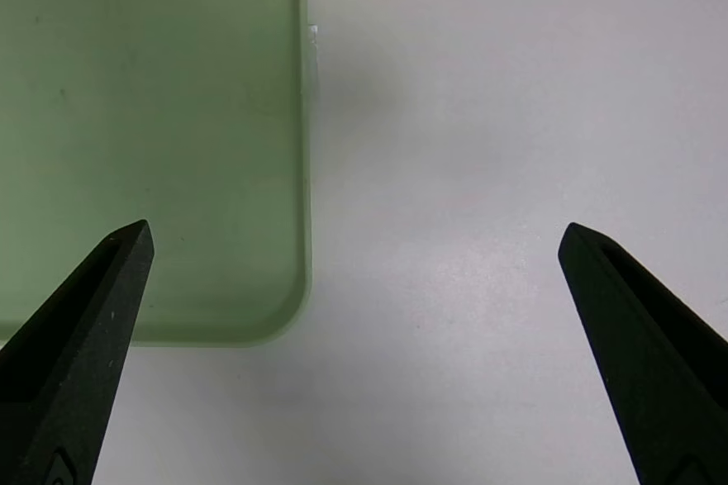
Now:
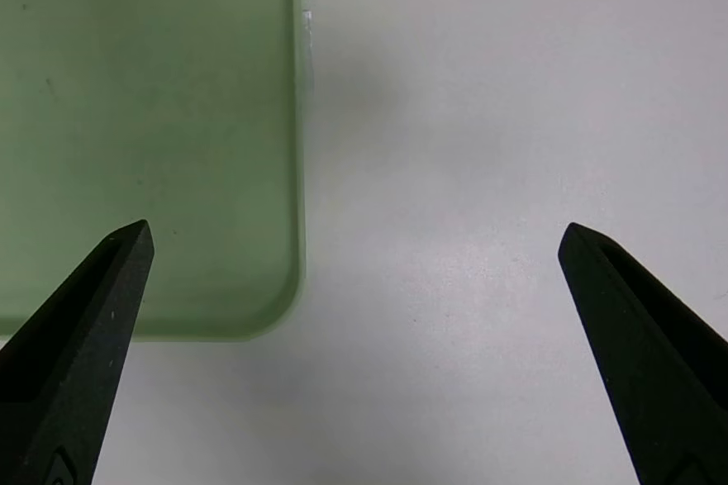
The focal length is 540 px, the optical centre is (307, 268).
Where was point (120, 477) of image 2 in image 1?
[123, 479]
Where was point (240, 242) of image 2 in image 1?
[246, 249]
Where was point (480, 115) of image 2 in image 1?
[483, 123]
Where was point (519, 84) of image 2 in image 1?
[522, 93]
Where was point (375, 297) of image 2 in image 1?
[379, 303]
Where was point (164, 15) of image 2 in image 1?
[171, 24]
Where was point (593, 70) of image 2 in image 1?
[595, 80]
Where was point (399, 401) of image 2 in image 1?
[402, 406]
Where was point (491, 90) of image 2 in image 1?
[494, 99]
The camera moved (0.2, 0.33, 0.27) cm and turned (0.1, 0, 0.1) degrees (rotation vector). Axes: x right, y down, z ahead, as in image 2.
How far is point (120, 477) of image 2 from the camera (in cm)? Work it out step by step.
In image 1: (123, 479)
Lens distortion: small
Corrected for the turn = (123, 479) rotated by (-0.1, 0, -0.1) degrees = (123, 480)
Parallax in x = 123 - 120 = 3 px, too small to triangulate
Estimated depth ≈ 28.2 cm
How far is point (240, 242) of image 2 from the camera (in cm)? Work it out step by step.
In image 1: (246, 249)
Lens distortion: small
Corrected for the turn = (246, 249) rotated by (-0.1, 0, -0.1) degrees = (246, 250)
Parallax in y = 250 - 242 = 8 px, too small to triangulate
Estimated depth ≈ 25.0 cm
